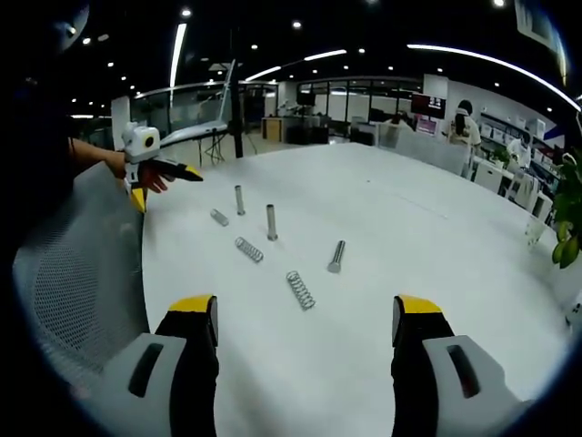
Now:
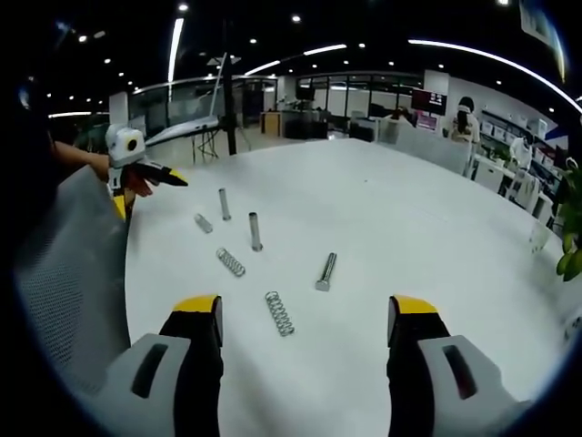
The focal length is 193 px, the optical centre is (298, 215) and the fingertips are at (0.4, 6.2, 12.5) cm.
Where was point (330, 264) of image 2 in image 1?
[340, 250]
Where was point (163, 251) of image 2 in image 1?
[180, 244]
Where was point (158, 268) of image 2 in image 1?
[177, 258]
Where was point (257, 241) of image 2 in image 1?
[273, 231]
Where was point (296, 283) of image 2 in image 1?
[310, 266]
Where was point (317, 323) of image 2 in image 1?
[330, 304]
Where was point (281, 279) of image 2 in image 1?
[297, 262]
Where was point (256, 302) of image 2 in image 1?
[276, 283]
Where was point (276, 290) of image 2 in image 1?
[296, 270]
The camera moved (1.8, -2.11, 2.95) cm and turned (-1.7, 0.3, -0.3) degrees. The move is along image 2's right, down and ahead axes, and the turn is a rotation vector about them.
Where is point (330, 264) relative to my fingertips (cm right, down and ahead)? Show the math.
Same point in image 1: (340, 250)
Lens distortion: small
Corrected for the turn = (340, 250) rotated by (1.7, -0.3, 0.3) degrees = (339, 244)
Disparity in y = 244 - 264 = -20 px
Pixels from centre = 244 - 215 = 29 px
Depth = (focal length * move down - pixels from centre * move ahead) / disparity = (193 * (-2.11) - 29 * 2.95) / (-20) = (-407.23 - 85.55) / (-20) = -492.78 / (-20) = 24.6 cm
Right of the camera: about 4.3 cm
Down from the camera: about 6.5 cm
From the fingertips = (right, down, depth) - fingertips = (4.3, 6.5, 24.6) - (0.4, 6.2, 12.5) = (3.9, 0.3, 12.1) cm
Between the fingers? no
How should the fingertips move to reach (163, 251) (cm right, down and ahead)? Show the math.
Same point in image 1: (180, 244)
Lens distortion: too large to triangulate
Depth by eye: about 25.8 cm
Right of the camera: about -22.2 cm
Down from the camera: about 5.9 cm
From the fingertips = (right, down, depth) - fingertips = (-22.2, 5.9, 25.8) - (0.4, 6.2, 12.5) = (-22.6, -0.3, 13.3) cm
Between the fingers? no
